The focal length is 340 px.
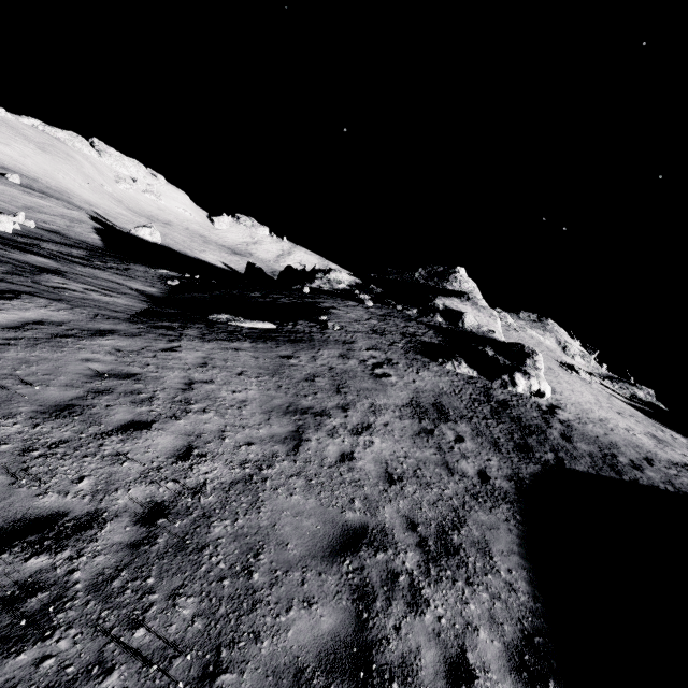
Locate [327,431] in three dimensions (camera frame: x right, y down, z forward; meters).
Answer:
(-0.40, 2.12, 8.33)

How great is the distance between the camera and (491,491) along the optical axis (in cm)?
850

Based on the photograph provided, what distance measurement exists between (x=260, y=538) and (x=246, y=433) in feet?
8.64

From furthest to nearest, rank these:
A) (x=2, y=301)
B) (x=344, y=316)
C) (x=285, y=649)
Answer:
(x=344, y=316) > (x=2, y=301) > (x=285, y=649)

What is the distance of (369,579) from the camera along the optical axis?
4645 millimetres

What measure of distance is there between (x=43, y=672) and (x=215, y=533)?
1921 mm

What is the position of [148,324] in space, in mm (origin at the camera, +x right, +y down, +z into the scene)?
(-6257, -638, 11031)

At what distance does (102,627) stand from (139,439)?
2954 mm

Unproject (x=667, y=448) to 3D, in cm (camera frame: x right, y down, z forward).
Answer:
(1812, 588, 1930)

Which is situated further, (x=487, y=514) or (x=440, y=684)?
(x=487, y=514)

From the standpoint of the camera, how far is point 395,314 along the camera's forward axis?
29672 millimetres

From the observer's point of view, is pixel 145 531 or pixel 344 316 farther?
pixel 344 316

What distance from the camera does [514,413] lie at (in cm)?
1557

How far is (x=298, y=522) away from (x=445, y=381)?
12951 millimetres

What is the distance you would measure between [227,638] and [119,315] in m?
10.5

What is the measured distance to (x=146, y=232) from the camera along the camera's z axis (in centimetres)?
5209

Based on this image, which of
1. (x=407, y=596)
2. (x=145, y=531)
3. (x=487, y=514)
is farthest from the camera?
(x=487, y=514)

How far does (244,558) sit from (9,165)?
335ft

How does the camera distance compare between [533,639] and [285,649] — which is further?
[533,639]

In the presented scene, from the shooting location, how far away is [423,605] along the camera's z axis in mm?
4547

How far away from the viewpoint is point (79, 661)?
2.95 m

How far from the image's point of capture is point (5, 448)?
4637 millimetres

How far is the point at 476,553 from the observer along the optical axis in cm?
600
